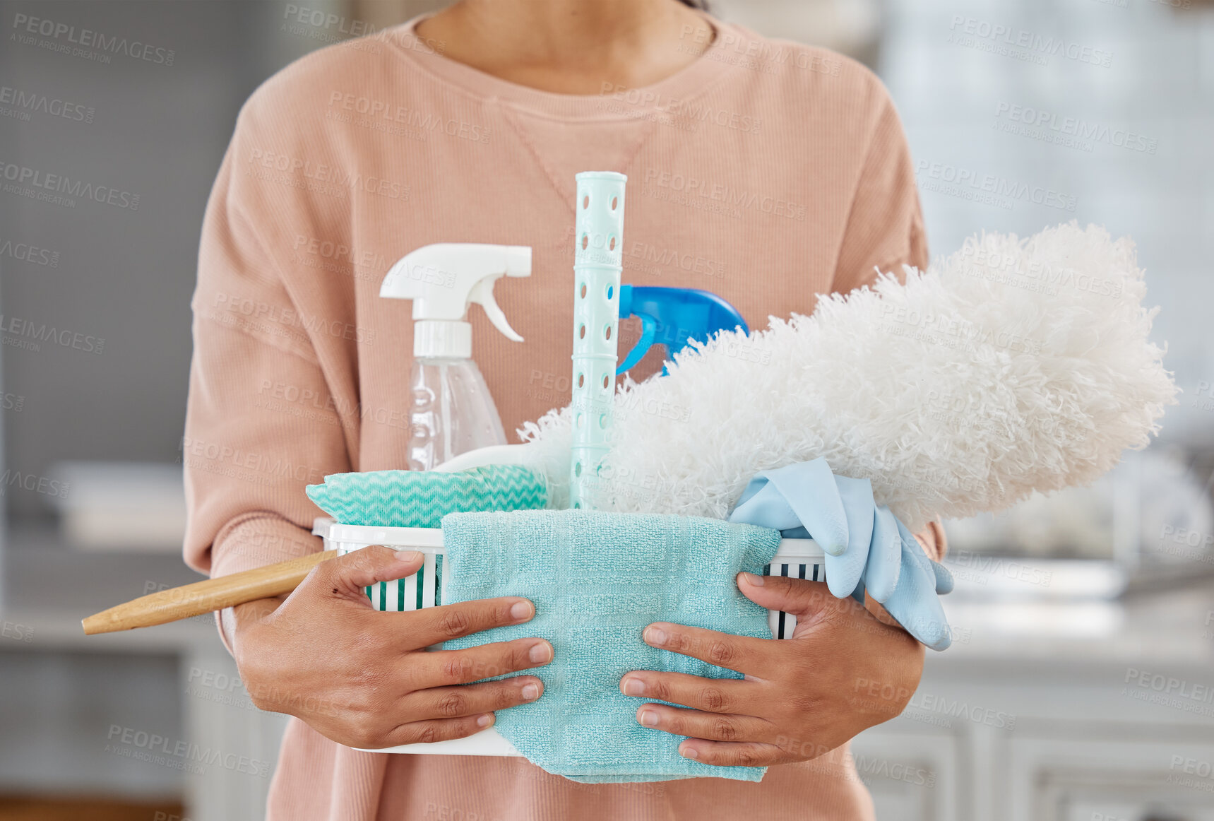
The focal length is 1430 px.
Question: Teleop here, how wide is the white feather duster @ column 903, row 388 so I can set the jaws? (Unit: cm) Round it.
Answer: 15 centimeters

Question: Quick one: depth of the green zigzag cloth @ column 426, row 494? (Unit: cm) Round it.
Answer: I'd estimate 84 centimeters.

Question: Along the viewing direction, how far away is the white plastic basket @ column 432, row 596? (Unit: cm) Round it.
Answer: I'd say 85 centimeters.

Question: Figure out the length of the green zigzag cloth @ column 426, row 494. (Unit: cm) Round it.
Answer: It measures roughly 14 centimeters.

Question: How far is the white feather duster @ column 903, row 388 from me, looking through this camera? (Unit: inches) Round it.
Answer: Around 33 inches.

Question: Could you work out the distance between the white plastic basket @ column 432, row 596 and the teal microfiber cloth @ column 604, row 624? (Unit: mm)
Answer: It's about 105 millimeters.

